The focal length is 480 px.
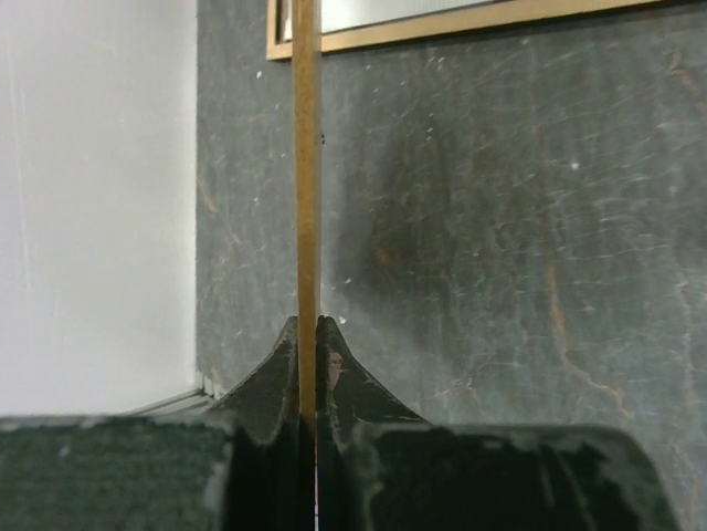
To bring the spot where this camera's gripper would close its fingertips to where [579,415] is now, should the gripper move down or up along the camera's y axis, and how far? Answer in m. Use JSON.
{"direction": "down", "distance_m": 0.100}

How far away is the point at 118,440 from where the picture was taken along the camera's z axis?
0.03 m

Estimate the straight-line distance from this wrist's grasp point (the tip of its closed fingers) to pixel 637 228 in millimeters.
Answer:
296

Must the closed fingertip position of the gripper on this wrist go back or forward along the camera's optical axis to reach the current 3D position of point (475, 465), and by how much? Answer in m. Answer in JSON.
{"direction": "back", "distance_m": 0.116}

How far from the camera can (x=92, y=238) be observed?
0.65 m

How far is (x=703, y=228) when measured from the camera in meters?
0.33

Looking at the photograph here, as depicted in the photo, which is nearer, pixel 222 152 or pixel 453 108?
pixel 453 108

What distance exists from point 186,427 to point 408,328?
0.47m

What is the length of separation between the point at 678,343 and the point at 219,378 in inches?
23.93

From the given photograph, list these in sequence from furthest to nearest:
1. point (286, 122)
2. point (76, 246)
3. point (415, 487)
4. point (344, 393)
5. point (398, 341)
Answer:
point (76, 246), point (286, 122), point (398, 341), point (344, 393), point (415, 487)

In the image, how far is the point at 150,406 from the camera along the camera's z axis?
30.07 inches

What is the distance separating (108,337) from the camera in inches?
27.32

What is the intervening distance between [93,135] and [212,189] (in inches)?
6.86

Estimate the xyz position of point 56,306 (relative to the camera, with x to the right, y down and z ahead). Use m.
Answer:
(-0.414, 0.058, 0.631)

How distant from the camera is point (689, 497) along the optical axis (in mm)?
350

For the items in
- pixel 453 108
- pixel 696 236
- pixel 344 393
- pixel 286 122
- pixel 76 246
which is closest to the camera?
pixel 344 393

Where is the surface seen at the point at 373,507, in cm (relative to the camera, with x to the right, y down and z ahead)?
(0.1, 1.7, 3.3)

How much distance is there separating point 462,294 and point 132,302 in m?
0.51

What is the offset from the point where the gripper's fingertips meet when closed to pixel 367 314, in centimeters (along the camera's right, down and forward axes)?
(2.7, 3.5, 37.5)

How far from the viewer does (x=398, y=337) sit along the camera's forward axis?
0.50 metres

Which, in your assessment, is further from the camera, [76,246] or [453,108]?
[76,246]

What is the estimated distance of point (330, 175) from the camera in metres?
0.53

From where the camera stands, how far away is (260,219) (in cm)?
62.8

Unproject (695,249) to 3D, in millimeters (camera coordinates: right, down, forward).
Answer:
(224, -11, 330)

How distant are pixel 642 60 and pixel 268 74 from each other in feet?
1.31

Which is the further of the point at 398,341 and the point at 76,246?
the point at 76,246

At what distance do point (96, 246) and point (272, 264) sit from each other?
10.36 inches
